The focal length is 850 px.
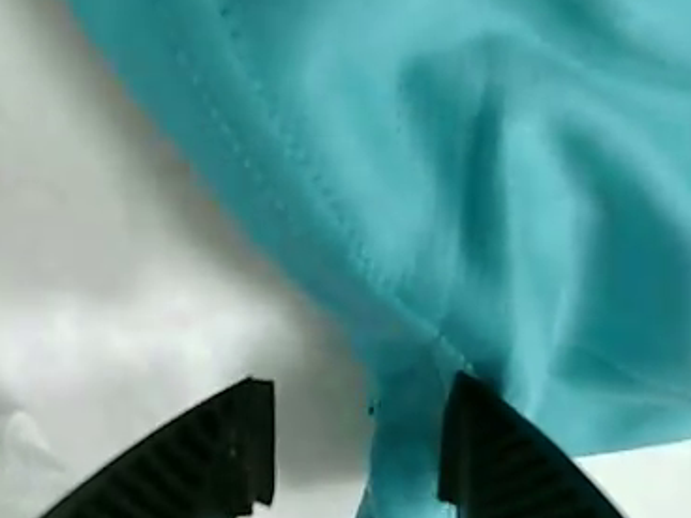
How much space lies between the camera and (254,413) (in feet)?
0.409

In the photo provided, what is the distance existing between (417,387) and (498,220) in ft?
0.106

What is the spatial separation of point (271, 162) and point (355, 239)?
0.057 ft

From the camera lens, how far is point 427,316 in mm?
135

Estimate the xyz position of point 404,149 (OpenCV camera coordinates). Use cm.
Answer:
(0.9, -1.6, 12.5)

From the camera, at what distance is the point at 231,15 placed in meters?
0.109

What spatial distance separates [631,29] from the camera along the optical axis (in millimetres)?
121

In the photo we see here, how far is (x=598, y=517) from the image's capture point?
99 mm

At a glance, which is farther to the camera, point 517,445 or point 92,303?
point 92,303

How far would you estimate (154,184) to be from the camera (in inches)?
5.08

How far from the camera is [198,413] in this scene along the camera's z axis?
12.1 centimetres

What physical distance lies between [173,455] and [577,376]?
0.245ft

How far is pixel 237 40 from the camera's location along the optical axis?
0.111m

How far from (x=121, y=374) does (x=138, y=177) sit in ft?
0.129

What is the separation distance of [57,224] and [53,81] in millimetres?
23

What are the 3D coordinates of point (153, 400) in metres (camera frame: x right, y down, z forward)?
(-0.035, 0.026, 0.152)

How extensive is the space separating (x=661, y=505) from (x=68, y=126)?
0.150 meters

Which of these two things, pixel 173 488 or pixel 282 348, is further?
pixel 282 348

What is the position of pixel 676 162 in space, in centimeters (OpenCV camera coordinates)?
(5.0, -1.5, 13.1)

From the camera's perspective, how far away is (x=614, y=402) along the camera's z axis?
15.4 cm
